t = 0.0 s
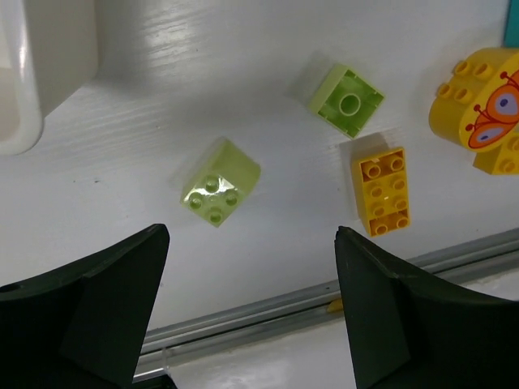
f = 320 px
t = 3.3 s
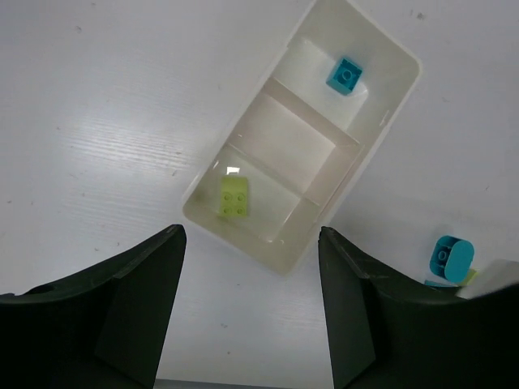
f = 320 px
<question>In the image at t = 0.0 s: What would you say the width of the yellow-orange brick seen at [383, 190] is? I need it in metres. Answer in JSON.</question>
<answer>{"result_m": 0.035}</answer>
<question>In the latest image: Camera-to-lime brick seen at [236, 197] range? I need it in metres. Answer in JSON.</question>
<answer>{"result_m": 0.386}</answer>
